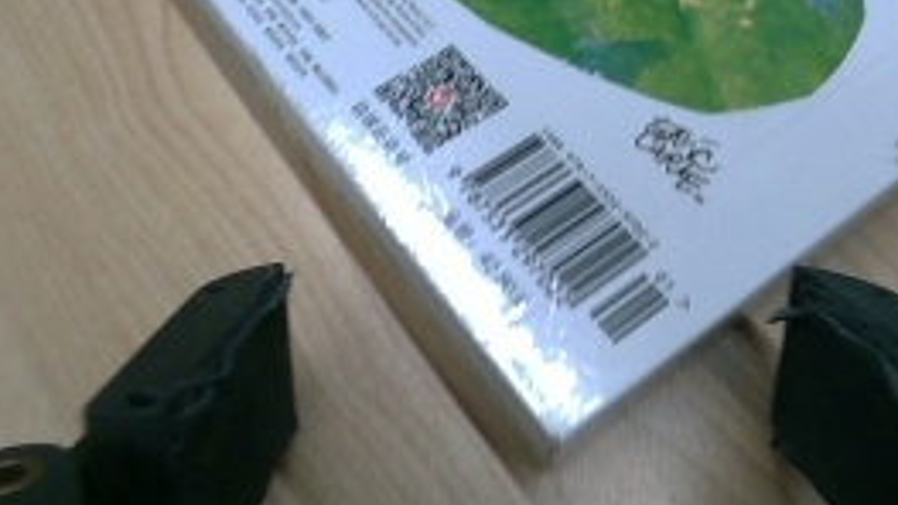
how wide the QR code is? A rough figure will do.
Approx. 14 millimeters.
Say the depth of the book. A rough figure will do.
Approx. 114 millimeters.
